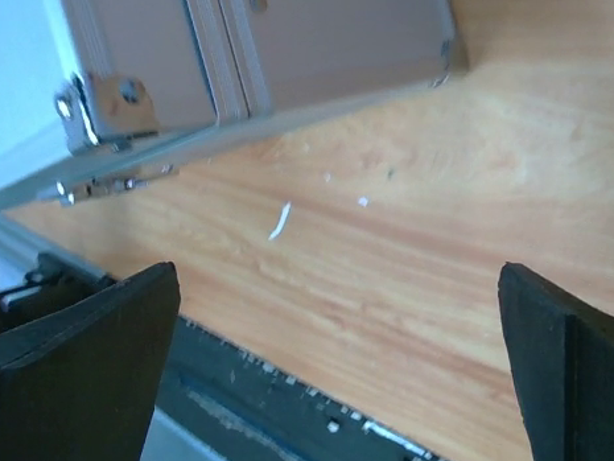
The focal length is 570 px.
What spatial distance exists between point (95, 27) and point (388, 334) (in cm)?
22.9

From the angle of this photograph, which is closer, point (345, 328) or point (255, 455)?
point (345, 328)

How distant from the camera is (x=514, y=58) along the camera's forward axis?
21.5 centimetres

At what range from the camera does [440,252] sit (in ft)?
0.888

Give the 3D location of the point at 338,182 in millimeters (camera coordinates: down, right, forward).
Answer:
(-26, 18, 306)

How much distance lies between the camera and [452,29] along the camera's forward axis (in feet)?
0.751

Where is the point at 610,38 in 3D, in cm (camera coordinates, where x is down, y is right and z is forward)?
(-6.8, 10.8, 18.8)

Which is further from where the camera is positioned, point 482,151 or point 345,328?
point 345,328

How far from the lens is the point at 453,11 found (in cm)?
22.8

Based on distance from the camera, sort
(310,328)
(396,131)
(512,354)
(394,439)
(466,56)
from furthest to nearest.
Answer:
(310,328)
(394,439)
(396,131)
(466,56)
(512,354)

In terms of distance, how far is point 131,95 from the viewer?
5.35 inches

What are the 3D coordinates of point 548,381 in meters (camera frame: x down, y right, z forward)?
(0.029, 0.047, 0.107)

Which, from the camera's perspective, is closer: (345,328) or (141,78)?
(141,78)

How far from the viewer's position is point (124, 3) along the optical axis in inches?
5.38

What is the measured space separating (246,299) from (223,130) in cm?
25.5

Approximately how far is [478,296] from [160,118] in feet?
0.585

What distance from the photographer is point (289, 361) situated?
388 millimetres

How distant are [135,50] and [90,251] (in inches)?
18.67

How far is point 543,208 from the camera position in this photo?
226 millimetres

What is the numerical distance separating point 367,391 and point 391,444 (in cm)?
3.4

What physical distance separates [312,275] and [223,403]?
0.183 meters

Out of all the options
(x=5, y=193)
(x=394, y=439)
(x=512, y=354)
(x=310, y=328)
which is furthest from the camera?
(x=310, y=328)

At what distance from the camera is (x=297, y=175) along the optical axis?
12.89 inches
